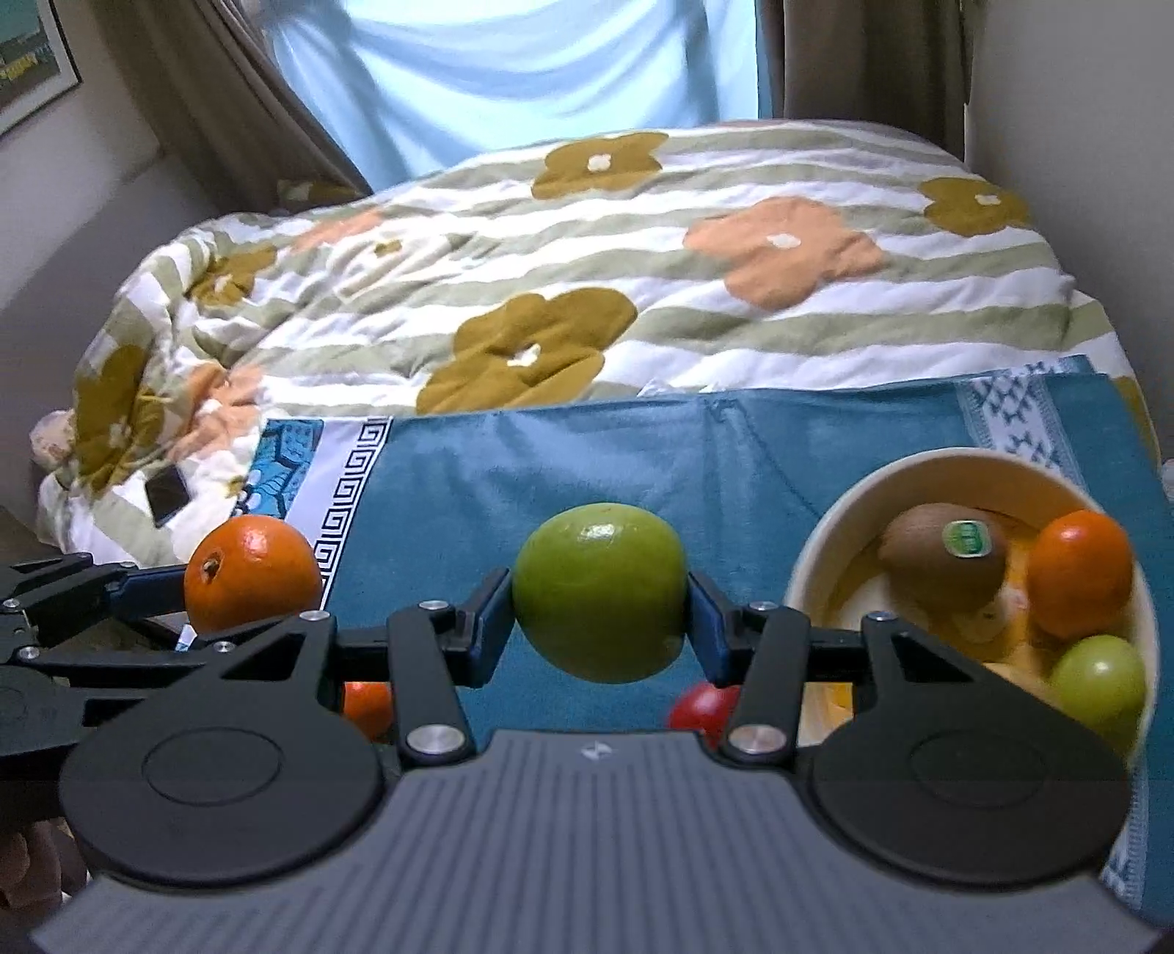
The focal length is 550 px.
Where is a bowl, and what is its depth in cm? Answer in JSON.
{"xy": [837, 584], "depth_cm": 22.9}
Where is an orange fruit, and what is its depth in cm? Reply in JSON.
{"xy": [254, 568], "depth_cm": 14.4}
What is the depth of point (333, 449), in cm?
37.4
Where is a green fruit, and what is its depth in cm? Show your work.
Position in the image: (601, 571)
Edges: (512, 593), (685, 593)
Apparent span = 685 − 512 = 173 px
Physical span ≈ 4.0 cm
Distance = focal length × physical span ÷ apparent span = 550 × 4.0 ÷ 173 = 12.7 cm
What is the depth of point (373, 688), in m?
0.23
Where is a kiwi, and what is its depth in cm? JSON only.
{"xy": [943, 555], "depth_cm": 19.4}
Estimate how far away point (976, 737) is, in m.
0.05
